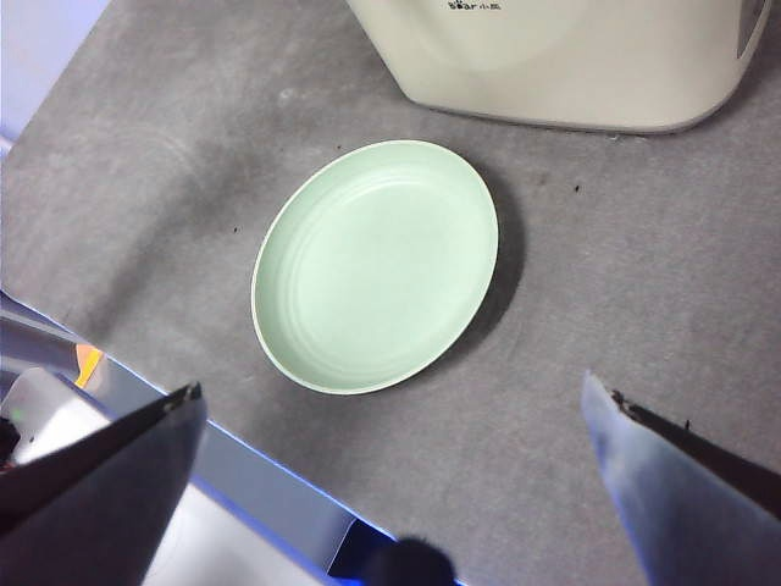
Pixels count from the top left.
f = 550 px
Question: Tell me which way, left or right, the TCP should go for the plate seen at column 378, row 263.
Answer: Should be left.

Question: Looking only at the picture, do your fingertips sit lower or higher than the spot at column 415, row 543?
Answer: The fingertips are higher in the picture.

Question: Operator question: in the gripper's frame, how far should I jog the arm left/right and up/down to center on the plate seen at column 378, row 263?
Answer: It's 1.5 cm left and 5.6 cm down in the gripper's frame.

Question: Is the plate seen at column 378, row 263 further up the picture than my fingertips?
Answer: Yes.

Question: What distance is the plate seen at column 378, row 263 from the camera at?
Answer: The depth is 41.0 cm.

